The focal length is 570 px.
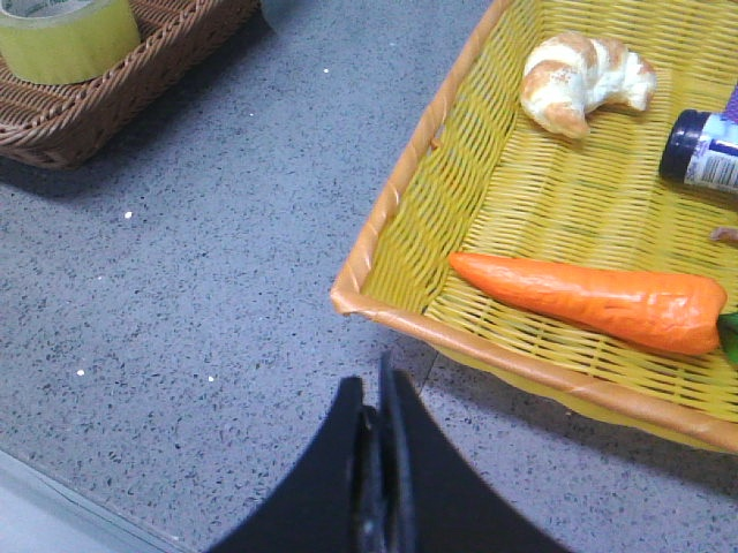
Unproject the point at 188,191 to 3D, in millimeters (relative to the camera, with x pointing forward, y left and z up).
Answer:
(409, 127, 51)

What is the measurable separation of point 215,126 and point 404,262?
0.755 feet

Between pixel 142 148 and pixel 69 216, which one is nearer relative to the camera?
pixel 69 216

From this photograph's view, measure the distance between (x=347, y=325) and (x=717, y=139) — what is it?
25.9 centimetres

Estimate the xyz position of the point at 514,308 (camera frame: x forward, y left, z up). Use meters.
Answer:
(0.329, -0.086, -0.026)

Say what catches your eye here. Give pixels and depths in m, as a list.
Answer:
- orange carrot (594,300): 0.299 m
- yellow basket (392,311): 0.253 m
- croissant (582,78): 0.409 m

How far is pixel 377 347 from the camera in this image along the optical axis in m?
0.329

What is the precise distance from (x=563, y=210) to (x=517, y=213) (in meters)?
0.033

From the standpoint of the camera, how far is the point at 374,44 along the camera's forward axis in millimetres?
531

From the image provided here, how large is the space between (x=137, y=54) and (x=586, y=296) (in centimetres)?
33.7

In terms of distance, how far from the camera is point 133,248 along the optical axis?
377 millimetres

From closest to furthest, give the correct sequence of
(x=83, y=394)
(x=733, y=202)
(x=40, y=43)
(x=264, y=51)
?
(x=83, y=394)
(x=733, y=202)
(x=40, y=43)
(x=264, y=51)

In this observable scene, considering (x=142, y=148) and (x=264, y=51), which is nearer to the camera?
(x=142, y=148)

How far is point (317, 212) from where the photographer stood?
1.301 ft

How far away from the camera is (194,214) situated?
0.395 metres

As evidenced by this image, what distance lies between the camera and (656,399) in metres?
0.230

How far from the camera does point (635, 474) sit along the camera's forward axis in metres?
0.283

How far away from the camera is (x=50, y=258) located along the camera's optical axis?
372mm
